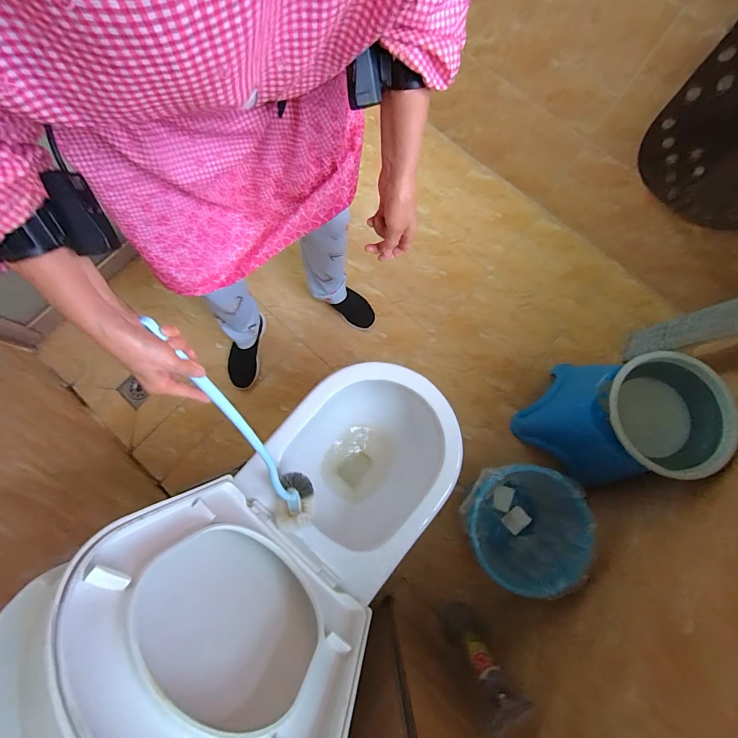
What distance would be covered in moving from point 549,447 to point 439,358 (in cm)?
42.6

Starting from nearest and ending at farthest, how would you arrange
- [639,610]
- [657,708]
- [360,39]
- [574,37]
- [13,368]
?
[360,39] → [657,708] → [639,610] → [574,37] → [13,368]

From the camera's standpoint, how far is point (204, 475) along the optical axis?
1.06 meters

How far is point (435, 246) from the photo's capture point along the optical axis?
1.23 meters

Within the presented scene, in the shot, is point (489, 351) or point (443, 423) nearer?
point (443, 423)

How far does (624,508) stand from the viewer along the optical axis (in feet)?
3.01

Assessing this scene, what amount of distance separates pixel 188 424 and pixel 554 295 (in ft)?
4.36

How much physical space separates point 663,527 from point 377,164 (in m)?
1.28

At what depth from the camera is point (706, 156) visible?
0.85 meters

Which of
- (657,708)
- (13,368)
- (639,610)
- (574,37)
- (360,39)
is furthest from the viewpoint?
(13,368)

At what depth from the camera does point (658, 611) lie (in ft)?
2.20

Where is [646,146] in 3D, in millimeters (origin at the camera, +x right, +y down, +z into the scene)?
(699, -559, 917)

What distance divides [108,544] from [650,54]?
4.343ft

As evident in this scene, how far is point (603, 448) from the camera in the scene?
1028 mm

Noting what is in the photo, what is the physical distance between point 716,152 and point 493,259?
56.4cm

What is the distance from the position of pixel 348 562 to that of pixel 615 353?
1148 millimetres

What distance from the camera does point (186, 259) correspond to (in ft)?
2.06

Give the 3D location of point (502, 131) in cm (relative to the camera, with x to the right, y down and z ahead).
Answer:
(43.3, -77.0, 117.6)

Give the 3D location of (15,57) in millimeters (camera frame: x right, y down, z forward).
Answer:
(-185, -163, 188)

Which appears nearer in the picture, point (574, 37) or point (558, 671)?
point (558, 671)

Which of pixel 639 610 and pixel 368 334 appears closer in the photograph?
pixel 639 610

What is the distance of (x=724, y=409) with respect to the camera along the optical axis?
745mm

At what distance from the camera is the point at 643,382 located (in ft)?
2.79
